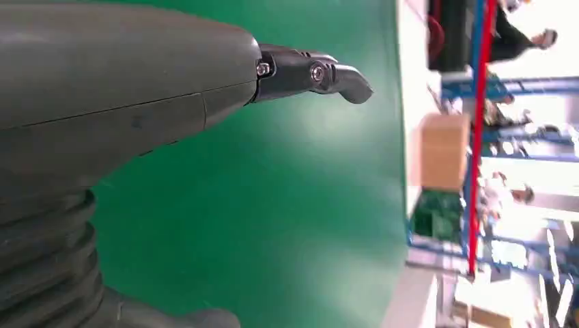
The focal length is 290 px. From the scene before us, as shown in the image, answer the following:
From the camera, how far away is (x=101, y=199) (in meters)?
0.178

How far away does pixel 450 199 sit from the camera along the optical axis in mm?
2676

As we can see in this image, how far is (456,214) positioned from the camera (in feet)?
8.771

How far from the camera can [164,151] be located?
0.698 feet

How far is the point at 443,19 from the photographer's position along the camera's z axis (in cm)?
85.9

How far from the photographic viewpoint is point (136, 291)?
0.201 m
